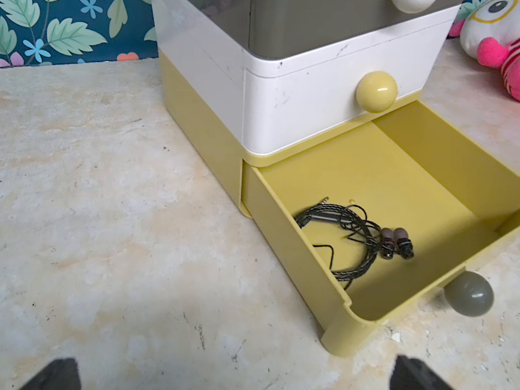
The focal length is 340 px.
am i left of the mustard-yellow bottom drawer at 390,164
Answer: yes
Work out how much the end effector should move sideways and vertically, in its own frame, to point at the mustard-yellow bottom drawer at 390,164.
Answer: right: 156 mm, down: 53 mm
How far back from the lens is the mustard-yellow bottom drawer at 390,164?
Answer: 351 mm
